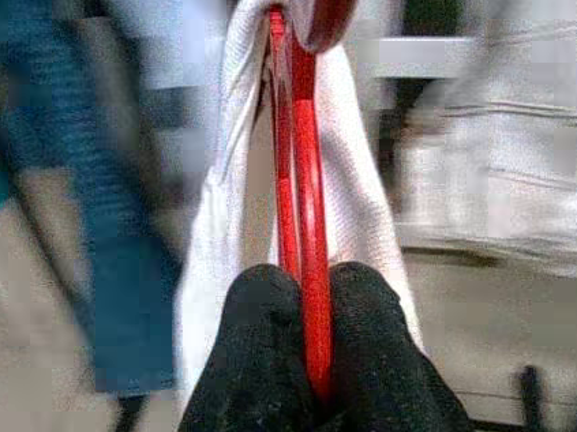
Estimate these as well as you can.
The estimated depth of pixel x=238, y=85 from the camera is 0.13 metres.
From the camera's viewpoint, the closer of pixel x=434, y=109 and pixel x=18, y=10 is pixel x=18, y=10.
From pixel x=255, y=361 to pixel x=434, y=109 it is 0.46 metres.
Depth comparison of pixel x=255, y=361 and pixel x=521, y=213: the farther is pixel x=521, y=213.
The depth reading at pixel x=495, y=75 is 0.48 metres.
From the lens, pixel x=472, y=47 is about 0.47 metres away.
